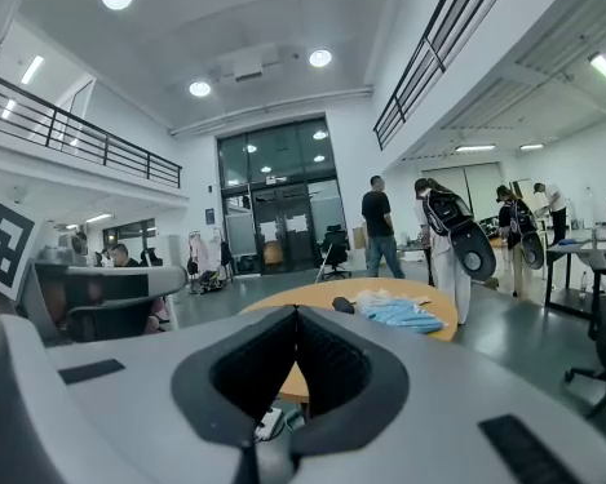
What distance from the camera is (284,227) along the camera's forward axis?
507.6 centimetres

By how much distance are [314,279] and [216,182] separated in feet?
11.63

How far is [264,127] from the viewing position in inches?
188.92

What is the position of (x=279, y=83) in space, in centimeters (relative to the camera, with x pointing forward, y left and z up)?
(376.9, 58.0, 382.5)

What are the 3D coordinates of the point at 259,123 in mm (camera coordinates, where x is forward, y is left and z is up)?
(4555, 1202, 3158)

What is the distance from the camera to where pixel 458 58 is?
124.9 cm

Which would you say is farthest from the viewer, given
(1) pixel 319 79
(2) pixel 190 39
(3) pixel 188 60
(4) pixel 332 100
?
(4) pixel 332 100

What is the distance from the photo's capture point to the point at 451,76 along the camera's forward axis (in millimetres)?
1483

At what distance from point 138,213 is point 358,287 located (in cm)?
623.3

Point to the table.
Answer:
(415, 291)

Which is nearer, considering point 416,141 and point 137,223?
point 416,141

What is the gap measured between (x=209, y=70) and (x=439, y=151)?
5.72m

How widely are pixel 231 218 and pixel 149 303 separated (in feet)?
17.47

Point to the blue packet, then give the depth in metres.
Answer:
(401, 318), 0.593 metres

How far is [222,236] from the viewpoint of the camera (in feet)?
16.07

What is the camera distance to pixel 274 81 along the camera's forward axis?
3691 millimetres

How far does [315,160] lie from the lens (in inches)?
193.31

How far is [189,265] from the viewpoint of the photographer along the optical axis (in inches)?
178.44

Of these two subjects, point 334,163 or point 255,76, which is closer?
point 255,76
